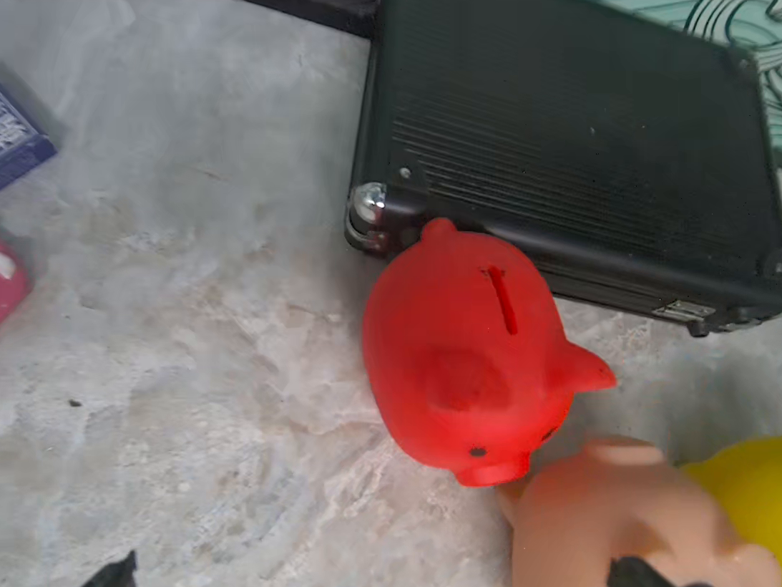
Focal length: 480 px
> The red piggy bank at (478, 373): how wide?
The width of the red piggy bank at (478, 373) is 0.107 m.
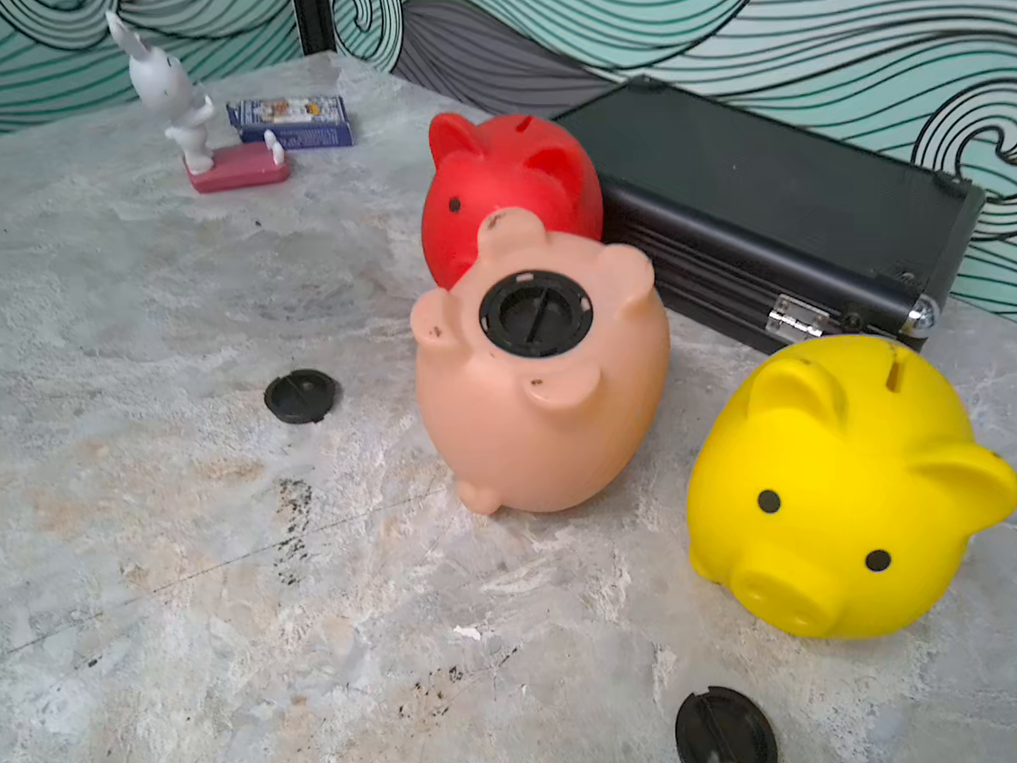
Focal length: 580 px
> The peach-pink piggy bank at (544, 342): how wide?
The width of the peach-pink piggy bank at (544, 342) is 0.103 m.
